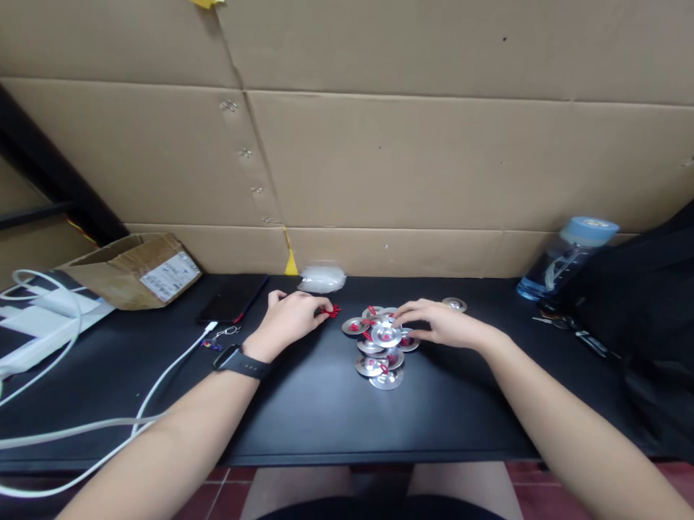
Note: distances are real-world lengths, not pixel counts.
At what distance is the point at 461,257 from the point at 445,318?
0.250 metres

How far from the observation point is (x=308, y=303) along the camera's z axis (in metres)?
0.386

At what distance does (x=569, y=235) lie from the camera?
1.171ft

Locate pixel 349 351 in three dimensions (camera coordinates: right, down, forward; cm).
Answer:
(0.6, 20.2, 38.6)

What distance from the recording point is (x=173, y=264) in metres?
0.523

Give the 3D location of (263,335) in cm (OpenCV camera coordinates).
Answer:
(-11.4, 13.8, 33.8)

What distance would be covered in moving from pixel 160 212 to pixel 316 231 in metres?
0.277

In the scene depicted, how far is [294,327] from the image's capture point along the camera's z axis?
0.354 meters

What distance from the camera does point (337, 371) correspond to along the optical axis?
0.360 metres

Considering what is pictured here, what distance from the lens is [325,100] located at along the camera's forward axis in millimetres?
313

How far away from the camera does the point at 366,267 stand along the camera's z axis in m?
0.546

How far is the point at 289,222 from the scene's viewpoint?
0.484 m

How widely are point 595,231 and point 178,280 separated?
81.2cm

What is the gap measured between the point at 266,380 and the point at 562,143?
67.5 cm

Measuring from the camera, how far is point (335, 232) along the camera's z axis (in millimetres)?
491

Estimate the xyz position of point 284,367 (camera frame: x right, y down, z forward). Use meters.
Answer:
(-0.096, 0.224, 0.380)

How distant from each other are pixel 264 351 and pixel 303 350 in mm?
100

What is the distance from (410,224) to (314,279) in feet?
0.895
